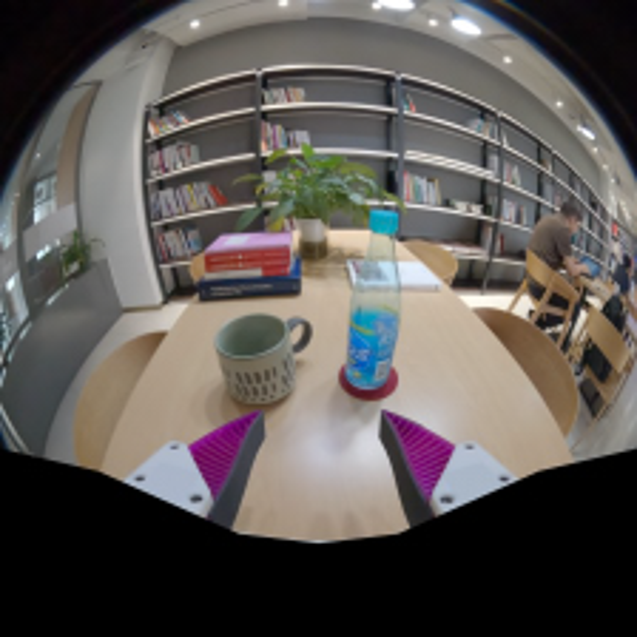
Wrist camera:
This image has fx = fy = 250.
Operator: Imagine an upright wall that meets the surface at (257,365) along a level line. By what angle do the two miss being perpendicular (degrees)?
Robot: 88
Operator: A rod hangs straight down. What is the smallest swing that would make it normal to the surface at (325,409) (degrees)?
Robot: 0
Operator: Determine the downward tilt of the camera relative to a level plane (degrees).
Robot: 33
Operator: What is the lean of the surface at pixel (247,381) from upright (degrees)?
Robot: 2
